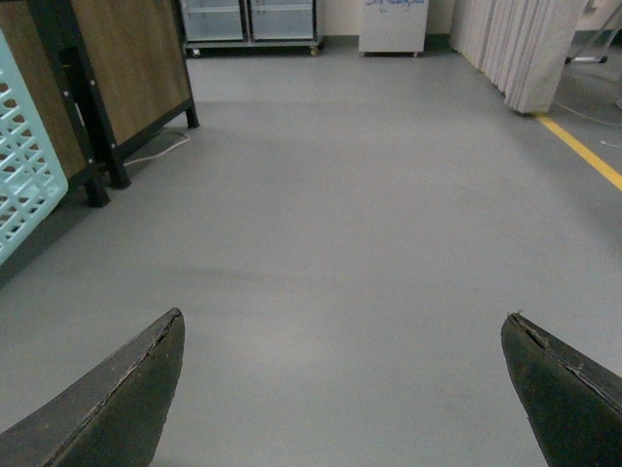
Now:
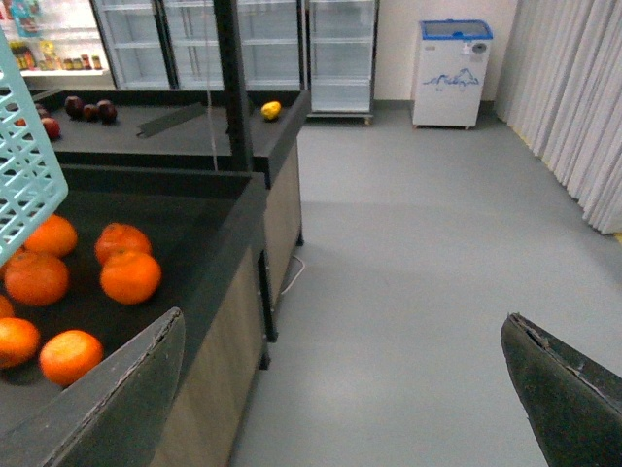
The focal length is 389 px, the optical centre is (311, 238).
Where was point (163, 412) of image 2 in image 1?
on the gripper
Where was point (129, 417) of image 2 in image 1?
on the gripper
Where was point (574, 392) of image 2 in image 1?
on the gripper
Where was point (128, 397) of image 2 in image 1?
on the gripper
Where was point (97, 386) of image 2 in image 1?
on the gripper
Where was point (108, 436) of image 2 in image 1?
on the gripper
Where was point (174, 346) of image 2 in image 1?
on the gripper
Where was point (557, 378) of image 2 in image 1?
on the gripper
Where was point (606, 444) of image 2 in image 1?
on the gripper
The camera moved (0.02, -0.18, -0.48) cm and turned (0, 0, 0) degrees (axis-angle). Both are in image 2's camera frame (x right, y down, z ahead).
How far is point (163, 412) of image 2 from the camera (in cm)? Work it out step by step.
Match in image 1: it moves with the camera, so can't triangulate
Depth ≈ 8.8 cm
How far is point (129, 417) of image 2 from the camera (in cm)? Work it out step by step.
Match in image 1: it moves with the camera, so can't triangulate
Depth ≈ 7.4 cm
